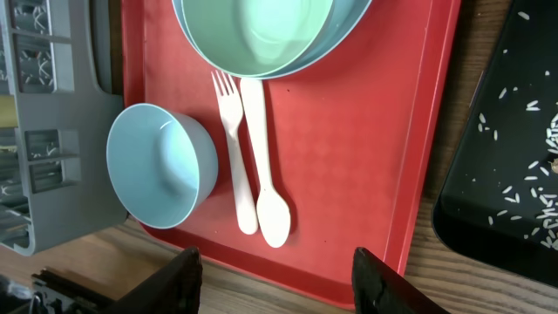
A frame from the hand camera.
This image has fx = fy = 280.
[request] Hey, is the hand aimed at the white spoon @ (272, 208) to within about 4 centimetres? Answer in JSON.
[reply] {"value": false}
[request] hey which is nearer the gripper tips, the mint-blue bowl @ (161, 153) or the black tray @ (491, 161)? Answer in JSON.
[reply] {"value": "black tray"}
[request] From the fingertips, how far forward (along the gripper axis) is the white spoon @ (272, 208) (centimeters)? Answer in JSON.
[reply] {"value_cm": 14.5}
